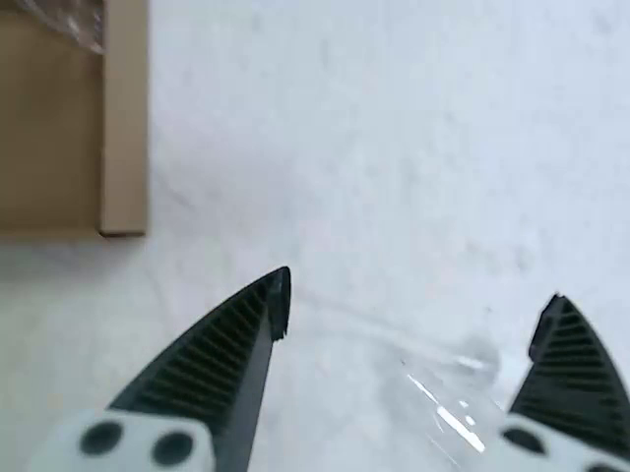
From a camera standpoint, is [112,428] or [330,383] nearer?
[112,428]

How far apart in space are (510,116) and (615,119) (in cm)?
6.6

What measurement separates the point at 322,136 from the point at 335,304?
0.309 ft

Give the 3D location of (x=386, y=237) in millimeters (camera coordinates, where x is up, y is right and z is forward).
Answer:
(-1, 34, 246)

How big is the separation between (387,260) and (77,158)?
18.3cm

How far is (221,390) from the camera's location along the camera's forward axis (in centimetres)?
9.0

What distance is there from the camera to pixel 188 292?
0.246m

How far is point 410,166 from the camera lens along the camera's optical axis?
24.8 cm

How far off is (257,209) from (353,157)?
61 millimetres

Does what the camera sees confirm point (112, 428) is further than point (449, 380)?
No

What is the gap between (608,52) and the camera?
26.2 cm

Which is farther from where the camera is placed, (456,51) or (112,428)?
(456,51)

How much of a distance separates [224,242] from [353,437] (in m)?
0.128

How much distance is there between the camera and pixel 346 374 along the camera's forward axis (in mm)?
243

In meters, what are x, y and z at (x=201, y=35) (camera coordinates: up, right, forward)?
(0.114, -0.070, 0.254)

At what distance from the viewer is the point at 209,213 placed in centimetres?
24.7

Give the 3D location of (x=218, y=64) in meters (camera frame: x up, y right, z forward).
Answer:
(0.097, -0.060, 0.252)

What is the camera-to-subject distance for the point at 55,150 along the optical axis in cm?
25.1

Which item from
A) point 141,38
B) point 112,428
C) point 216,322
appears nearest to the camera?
point 112,428

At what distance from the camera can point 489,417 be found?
245mm

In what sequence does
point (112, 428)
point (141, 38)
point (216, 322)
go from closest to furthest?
point (112, 428)
point (216, 322)
point (141, 38)

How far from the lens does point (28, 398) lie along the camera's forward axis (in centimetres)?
24.4

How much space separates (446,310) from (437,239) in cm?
4.0
